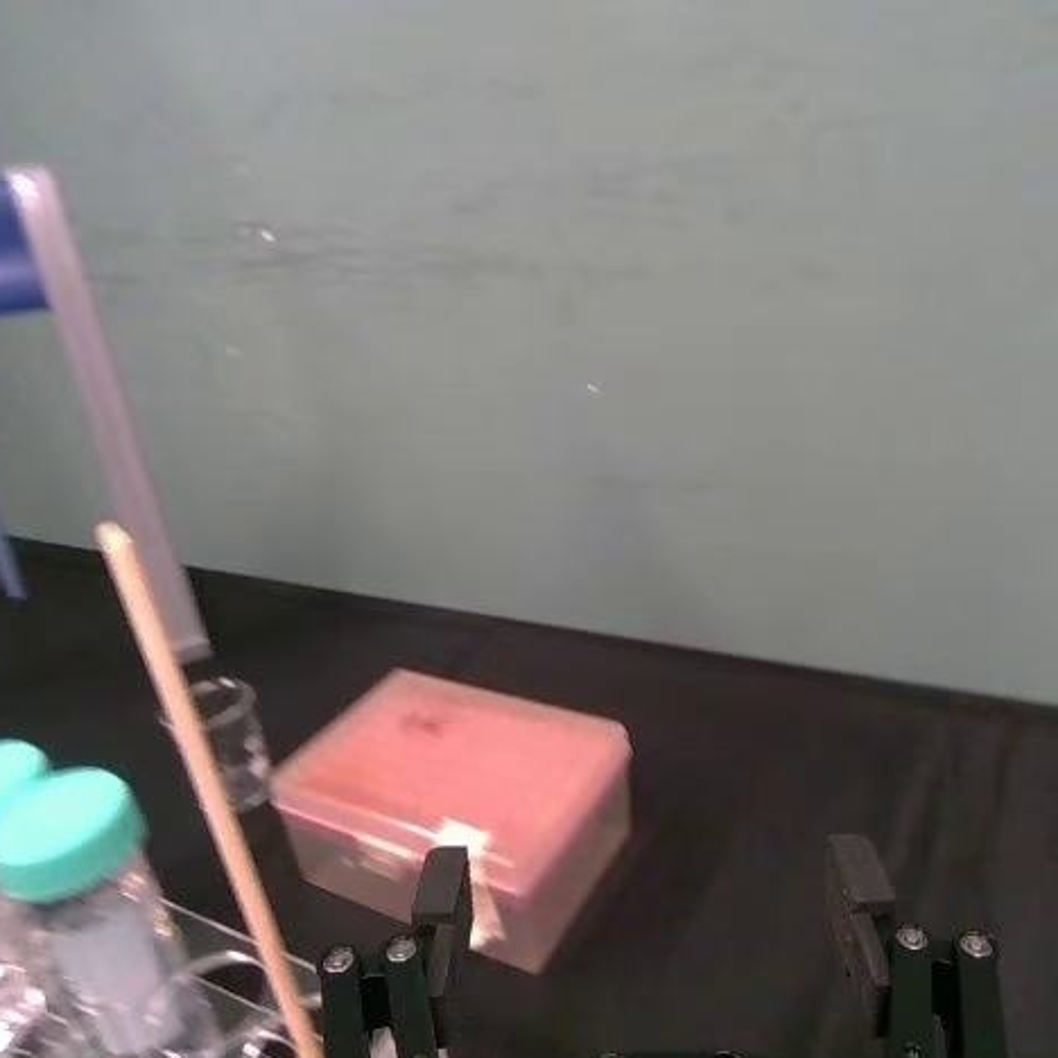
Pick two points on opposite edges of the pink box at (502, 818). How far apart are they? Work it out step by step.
Actual size ≈ 12.9 cm
Edge pixels: (312, 741), (609, 862)
Apparent size = √((609 − 312)² + (862 − 741)²) = 321 px
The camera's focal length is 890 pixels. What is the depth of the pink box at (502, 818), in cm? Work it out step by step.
Depth = focal length × actual size / apparent size = 890 × 12.9 / 321 = 35.8 cm
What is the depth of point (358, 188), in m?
0.77
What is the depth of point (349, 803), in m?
0.33
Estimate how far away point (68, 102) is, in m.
0.85
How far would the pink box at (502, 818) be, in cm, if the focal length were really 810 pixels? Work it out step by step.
Depth = focal length × actual size / apparent size = 810 × 12.9 / 321 = 32.6 cm
